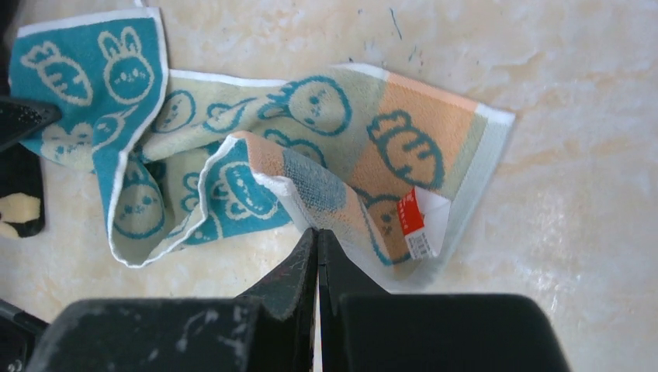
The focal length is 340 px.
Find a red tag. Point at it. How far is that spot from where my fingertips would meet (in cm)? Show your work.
Where the fingertips would meet: pixel (320, 234), depth: about 14.9 cm
Red tag: pixel (411, 215), depth: about 21.9 cm
Forward = object depth - fingertip depth = 21.9 - 14.9 = 7.0 cm
Right of the fingertips: about 5.8 cm
Down from the fingertips: about -0.3 cm
Distance = sqrt(forward^2 + right^2 + down^2) = sqrt(7.0^2 + 5.8^2 + (-0.3)^2) = 9.1 cm
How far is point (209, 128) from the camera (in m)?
0.26
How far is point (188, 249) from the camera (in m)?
0.30
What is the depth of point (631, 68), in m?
0.18
